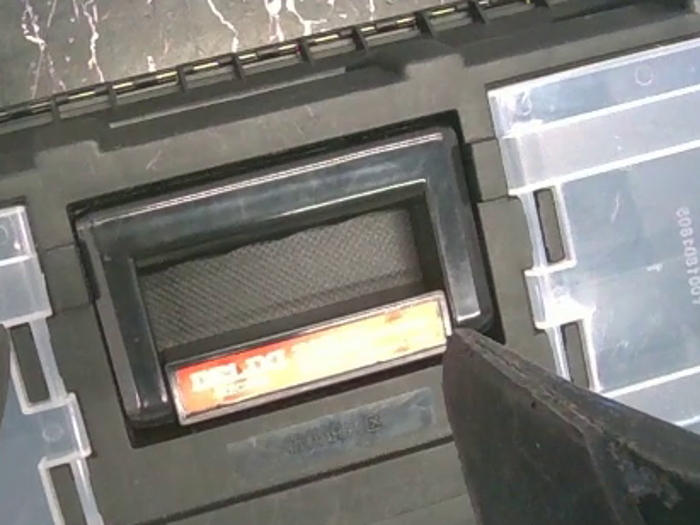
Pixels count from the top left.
Which is the more faraway one, the spot at pixel (288, 425) or the spot at pixel (55, 63)?
A: the spot at pixel (288, 425) B: the spot at pixel (55, 63)
=> B
Estimate the true distance between the spot at pixel (55, 63) and the spot at pixel (75, 338).
A: 152 millimetres B: 242 millimetres
=> B
Could you figure out which of the spot at pixel (447, 276) and the spot at pixel (75, 338) is farther away?
A: the spot at pixel (75, 338) B: the spot at pixel (447, 276)
=> B
Say how far the spot at pixel (506, 398) is from the spot at pixel (470, 96).
A: 84 millimetres B: 423 millimetres C: 247 millimetres D: 144 millimetres
=> D
does the spot at pixel (470, 96) sit closer to the lens than the spot at pixel (506, 398) does
A: No B: Yes
=> A
Tell me the distance from the camera to the spot at pixel (84, 515).
A: 220 millimetres B: 101 millimetres C: 46 millimetres
=> A
How far is the spot at pixel (447, 276) located from the spot at pixel (288, 425)?
A: 70 millimetres B: 35 millimetres C: 17 millimetres D: 143 millimetres
=> A
